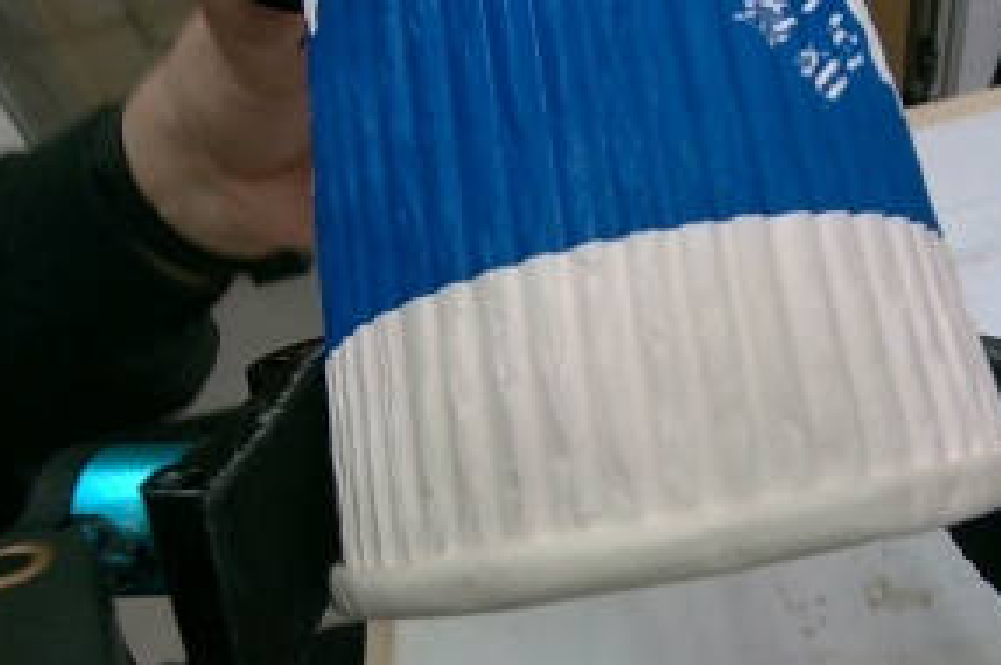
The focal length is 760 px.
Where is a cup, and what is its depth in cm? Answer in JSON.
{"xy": [635, 330], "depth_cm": 6.7}
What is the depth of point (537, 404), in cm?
6.7
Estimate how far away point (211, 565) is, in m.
0.070
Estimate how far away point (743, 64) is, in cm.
7.4
